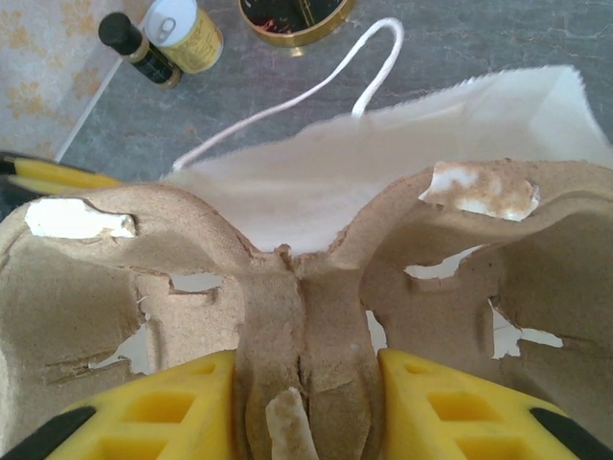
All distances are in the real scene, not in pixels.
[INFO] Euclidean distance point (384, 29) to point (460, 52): 92 millimetres.
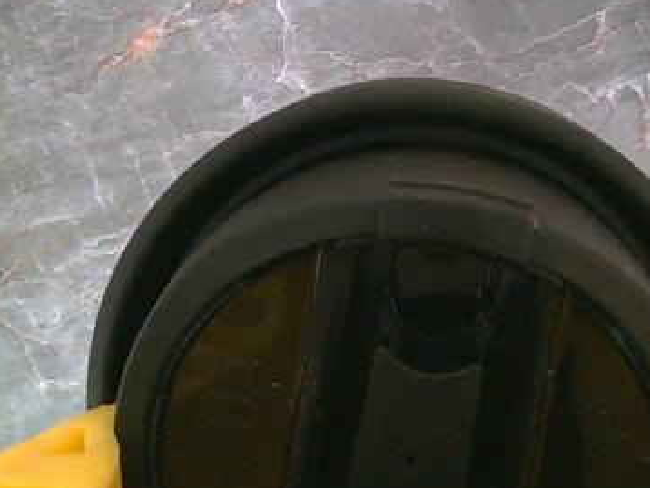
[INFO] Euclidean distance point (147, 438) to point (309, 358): 21 millimetres.
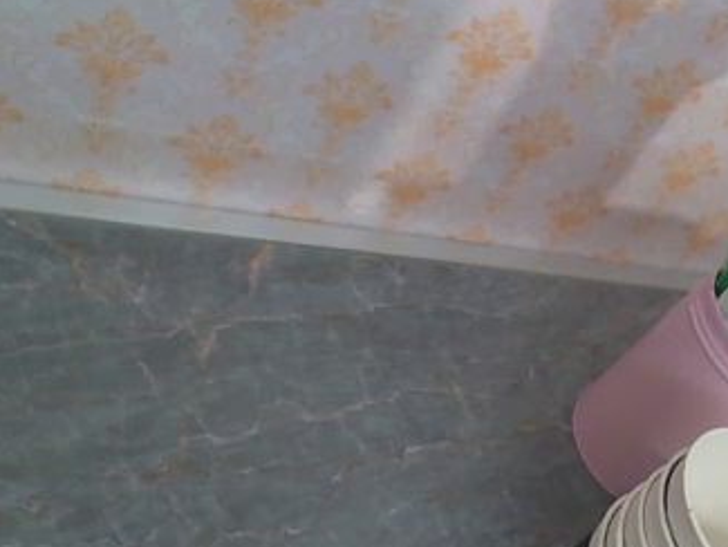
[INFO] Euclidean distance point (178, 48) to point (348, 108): 112 millimetres.
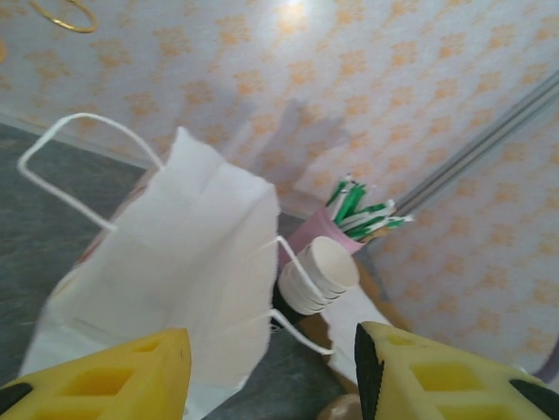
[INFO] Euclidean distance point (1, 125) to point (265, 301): 528 millimetres.
